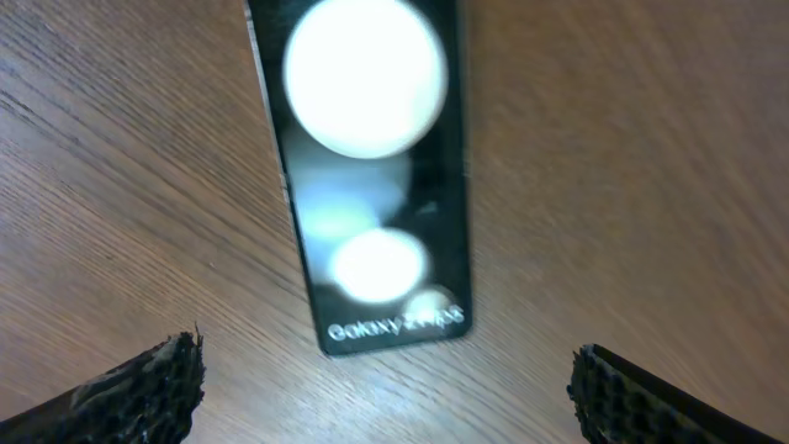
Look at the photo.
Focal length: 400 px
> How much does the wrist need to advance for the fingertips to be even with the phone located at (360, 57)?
Approx. 8 cm.
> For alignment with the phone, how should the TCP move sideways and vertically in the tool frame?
It needs 1 cm left and 6 cm up.
